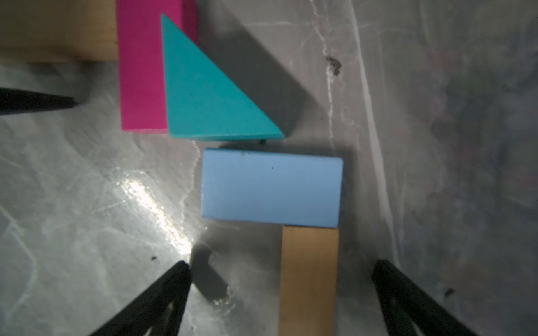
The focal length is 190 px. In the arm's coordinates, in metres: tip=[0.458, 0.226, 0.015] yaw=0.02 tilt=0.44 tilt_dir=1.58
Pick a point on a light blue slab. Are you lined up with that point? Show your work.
Light blue slab: pixel (256, 187)
Spot straight below the gripper: (282, 274)
Gap right in the image ≈ -0.012 m
Gap up in the image ≈ 0.043 m
Image right, in the arm's axes = (cos(yaw), sin(yaw)) = (cos(0.02), sin(0.02)) = (1.000, 0.020)
Image up, in the arm's axes = (-sin(yaw), cos(yaw)) = (-0.020, 1.000)
Move = gap right × image right + gap up × image up = -0.012 × (1.000, 0.020) + 0.043 × (-0.020, 1.000) = (-0.013, 0.043) m
Target = tip + move = (0.458, 0.226) + (-0.013, 0.043) = (0.445, 0.269) m
Length of the move = √((-0.013)² + 0.043²) = 0.045 m
Lined up (within 0.02 m)? 0.045 ≥ 0.02, so no
